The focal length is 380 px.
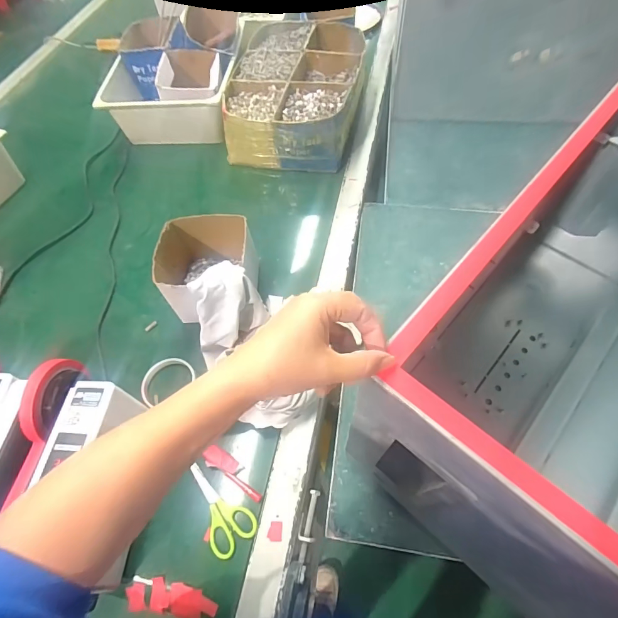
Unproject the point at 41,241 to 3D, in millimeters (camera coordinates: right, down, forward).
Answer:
(-551, -139, 782)

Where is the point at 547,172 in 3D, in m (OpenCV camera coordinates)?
(0.222, -0.127, 0.352)

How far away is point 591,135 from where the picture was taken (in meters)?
0.374

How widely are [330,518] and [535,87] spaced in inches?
36.25

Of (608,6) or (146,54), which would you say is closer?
(608,6)

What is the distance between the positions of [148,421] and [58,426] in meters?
0.273

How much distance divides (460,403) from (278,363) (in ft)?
1.385

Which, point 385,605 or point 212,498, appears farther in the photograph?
point 385,605

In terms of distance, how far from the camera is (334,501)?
50.3cm

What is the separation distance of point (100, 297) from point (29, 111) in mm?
719

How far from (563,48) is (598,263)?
1.419ft

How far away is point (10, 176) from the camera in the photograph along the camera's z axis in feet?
2.768

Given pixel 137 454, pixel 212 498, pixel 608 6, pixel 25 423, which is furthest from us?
pixel 608 6

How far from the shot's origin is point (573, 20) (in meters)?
0.705

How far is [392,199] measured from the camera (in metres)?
0.786

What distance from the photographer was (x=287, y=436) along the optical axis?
1.767ft

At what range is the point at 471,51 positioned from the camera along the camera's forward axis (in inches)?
30.77

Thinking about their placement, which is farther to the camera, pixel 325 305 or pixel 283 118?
pixel 283 118

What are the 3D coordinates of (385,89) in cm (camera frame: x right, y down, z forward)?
(19.4, -55.5, 95.8)

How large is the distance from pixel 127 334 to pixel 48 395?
221mm

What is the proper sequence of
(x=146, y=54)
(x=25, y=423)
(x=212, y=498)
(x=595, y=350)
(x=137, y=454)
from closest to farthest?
1. (x=137, y=454)
2. (x=25, y=423)
3. (x=212, y=498)
4. (x=595, y=350)
5. (x=146, y=54)

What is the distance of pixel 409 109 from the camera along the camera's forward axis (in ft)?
2.879

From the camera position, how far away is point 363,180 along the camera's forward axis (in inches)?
31.29
